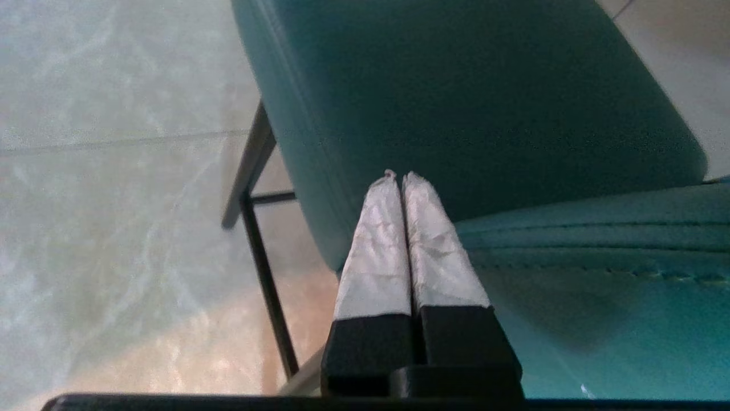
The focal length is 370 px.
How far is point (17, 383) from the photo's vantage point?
565mm

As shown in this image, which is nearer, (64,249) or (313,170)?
(313,170)

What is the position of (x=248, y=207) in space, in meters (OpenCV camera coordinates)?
(-0.201, -0.004, 0.635)

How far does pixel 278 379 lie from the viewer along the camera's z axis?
0.692 m

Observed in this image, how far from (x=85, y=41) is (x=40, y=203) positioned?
43.7cm

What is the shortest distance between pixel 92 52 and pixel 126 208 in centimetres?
42.5

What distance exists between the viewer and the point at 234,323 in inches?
28.01

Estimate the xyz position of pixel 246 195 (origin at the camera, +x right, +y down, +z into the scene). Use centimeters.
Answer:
(-20.0, -2.4, 61.7)

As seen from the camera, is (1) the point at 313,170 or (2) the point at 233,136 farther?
(2) the point at 233,136

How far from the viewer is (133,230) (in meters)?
0.723

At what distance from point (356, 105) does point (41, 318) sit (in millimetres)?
703

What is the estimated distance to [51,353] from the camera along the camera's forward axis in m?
0.595

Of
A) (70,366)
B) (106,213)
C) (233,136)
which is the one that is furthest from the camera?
(233,136)

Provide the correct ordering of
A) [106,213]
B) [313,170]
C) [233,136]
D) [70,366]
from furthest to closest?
[233,136] > [106,213] > [70,366] > [313,170]

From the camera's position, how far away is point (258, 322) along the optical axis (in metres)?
0.727

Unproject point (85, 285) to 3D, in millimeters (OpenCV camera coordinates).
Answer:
(-501, 136, 654)

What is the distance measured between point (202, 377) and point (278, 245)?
29.0cm

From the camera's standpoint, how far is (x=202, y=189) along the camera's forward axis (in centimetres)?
81.3

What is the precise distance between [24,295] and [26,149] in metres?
0.297

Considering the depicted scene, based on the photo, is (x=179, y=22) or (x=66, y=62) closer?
(x=66, y=62)

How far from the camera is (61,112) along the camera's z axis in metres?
0.778

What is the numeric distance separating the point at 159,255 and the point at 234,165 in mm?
257

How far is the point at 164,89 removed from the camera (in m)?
0.892
